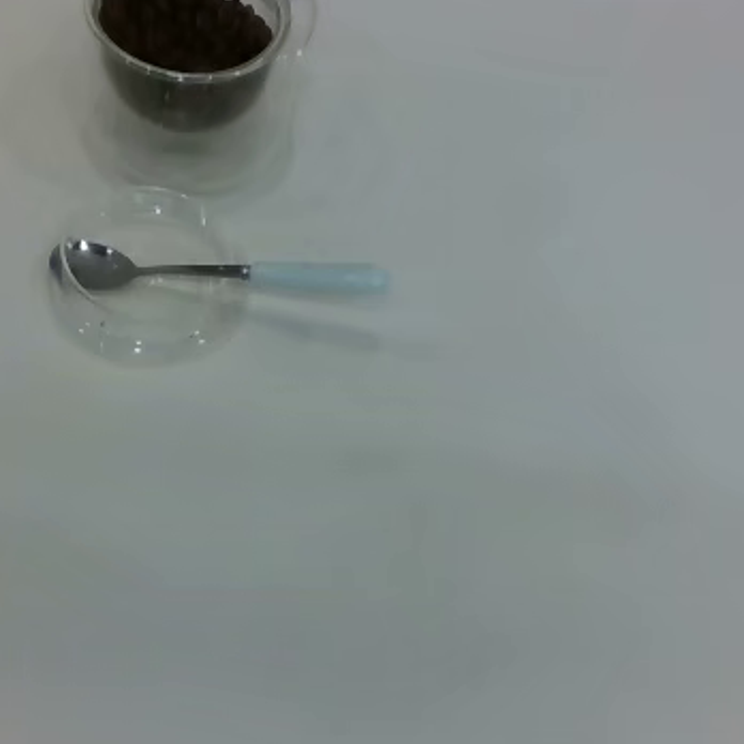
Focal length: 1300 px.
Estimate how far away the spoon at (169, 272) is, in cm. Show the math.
True size ≈ 14.7 cm
Endpoints: (49, 262), (382, 290)
Apparent size = sqrt((382 - 49)^2 + (290 - 262)^2) = 334 px
Depth = focal length * true size / apparent size = 1300 * 14.7 / 334 = 57.2 cm
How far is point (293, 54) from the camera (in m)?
0.66
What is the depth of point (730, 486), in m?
0.55
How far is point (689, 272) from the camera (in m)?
0.61
